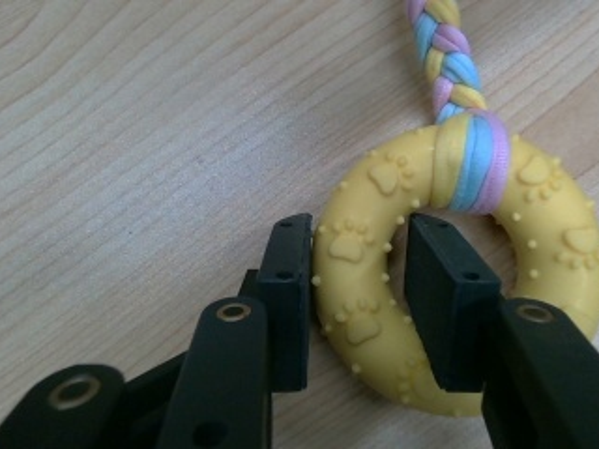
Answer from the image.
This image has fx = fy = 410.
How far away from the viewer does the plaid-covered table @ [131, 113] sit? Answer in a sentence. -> I can't spot any plaid-covered table.
From the surface at [298, 339], how far is the surface at [495, 225]? Answer in a sentence. -> Measured point to point, the surface at [298, 339] and the surface at [495, 225] are 0.06 m apart.
Give the pixel coordinates of the wooden table. -> [113, 122]
